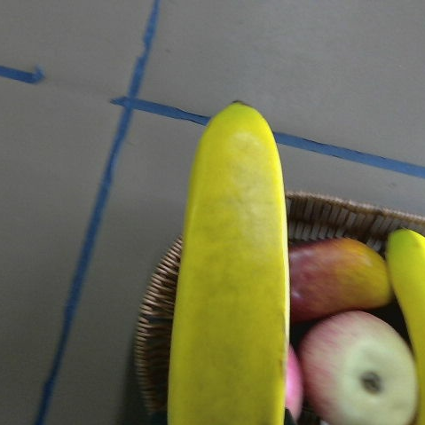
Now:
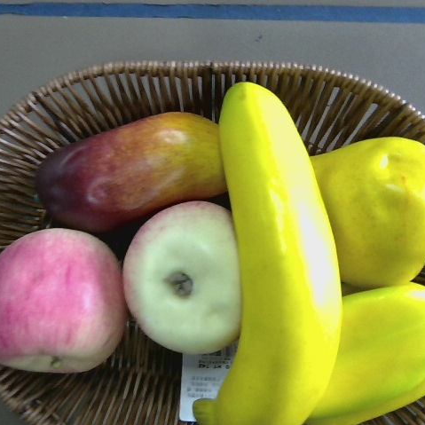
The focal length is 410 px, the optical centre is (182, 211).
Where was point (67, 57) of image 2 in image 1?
hidden
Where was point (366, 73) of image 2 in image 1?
out of view
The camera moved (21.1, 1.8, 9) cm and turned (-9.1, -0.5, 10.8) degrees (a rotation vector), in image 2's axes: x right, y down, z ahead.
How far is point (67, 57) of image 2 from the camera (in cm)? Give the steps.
In image 1: hidden, so can't triangulate
Estimated depth ≈ 27.0 cm
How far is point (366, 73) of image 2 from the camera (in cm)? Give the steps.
In image 1: out of view, so can't triangulate
Estimated depth ≈ 24.2 cm
